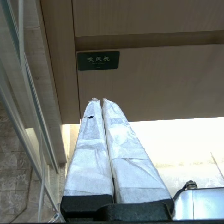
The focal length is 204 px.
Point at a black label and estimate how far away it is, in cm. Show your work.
Position in the image: (97, 60)
Edges: (76, 61), (119, 60)
Apparent size = √((119 − 76)² + (61 − 60)²) = 43 px
True size ≈ 10.1 cm
Depth = focal length × true size ÷ apparent size = 204 × 10.1 ÷ 43 = 47.9 cm
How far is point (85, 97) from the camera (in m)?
0.576
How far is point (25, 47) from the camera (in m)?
0.398
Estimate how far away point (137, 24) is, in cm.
42.6
